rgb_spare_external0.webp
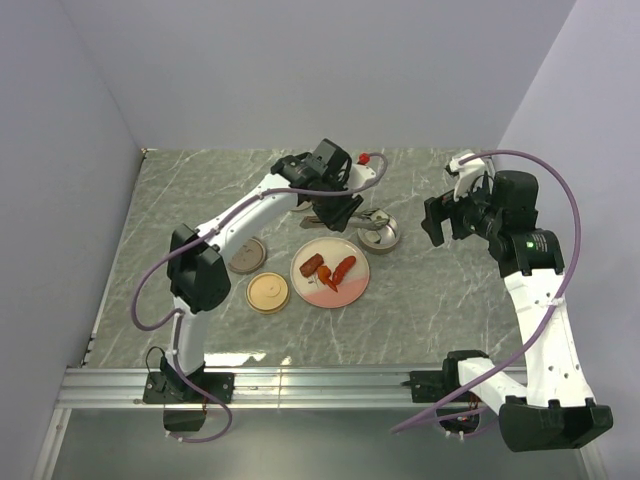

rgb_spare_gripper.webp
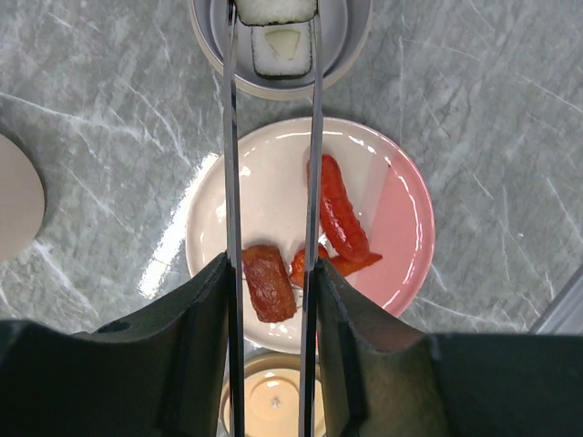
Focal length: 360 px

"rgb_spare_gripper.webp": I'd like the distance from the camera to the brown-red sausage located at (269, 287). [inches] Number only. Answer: 11.5
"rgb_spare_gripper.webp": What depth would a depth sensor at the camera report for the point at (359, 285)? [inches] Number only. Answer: 12.5
